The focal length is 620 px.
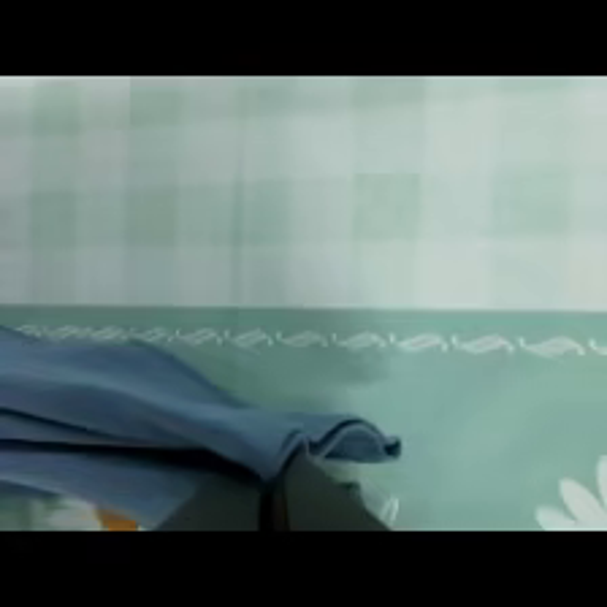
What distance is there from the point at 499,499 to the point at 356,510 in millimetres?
237

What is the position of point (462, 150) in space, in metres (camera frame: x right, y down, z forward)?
(0.114, -0.108, 0.358)

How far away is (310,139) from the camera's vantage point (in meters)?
0.389

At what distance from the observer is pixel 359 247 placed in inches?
14.84

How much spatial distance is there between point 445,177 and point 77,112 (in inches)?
10.16

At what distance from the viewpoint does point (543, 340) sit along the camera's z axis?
33.9cm

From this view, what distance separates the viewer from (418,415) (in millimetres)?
360

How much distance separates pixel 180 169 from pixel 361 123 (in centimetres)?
12.3

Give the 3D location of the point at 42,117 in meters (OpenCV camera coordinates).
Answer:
(-0.159, -0.158, 0.447)

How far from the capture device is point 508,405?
0.344 metres

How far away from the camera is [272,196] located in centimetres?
39.5

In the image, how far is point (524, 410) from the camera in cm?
34.2

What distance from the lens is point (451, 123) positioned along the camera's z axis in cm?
36.0

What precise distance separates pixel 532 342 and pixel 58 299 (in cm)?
31.3

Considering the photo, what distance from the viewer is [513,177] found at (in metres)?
0.351

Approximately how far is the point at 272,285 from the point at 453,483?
0.524ft

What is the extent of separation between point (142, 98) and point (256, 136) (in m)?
0.088

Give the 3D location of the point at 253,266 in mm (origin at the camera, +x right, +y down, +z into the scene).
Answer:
(-7, -45, 398)
